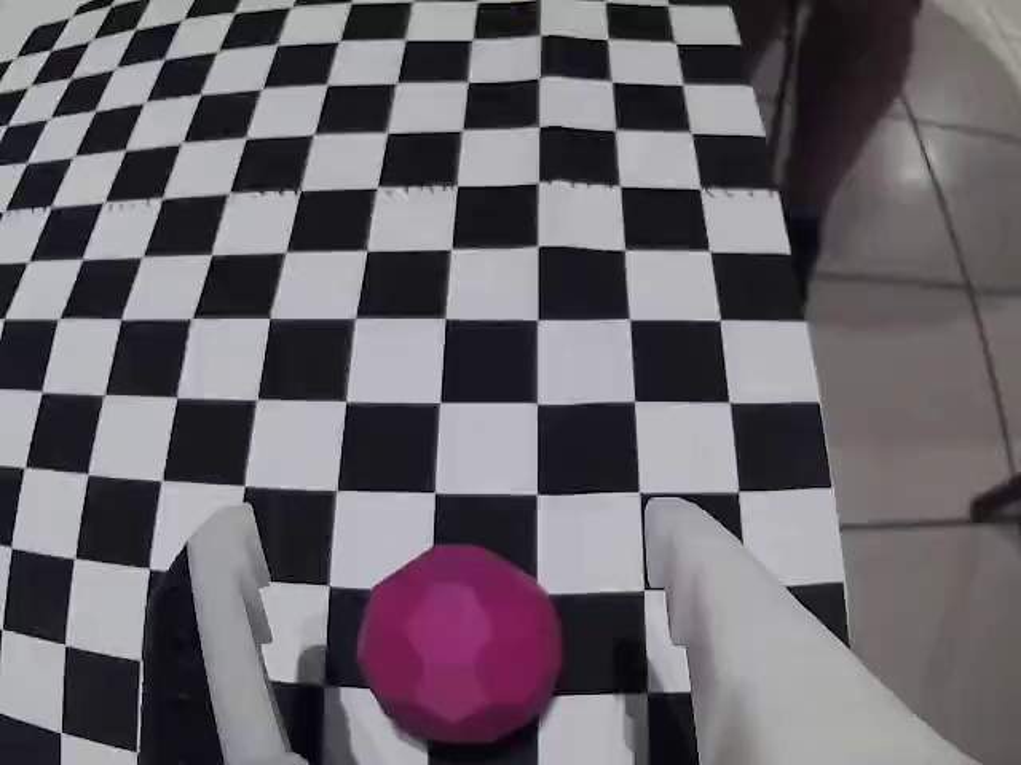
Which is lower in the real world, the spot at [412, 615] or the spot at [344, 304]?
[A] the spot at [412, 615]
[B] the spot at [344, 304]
B
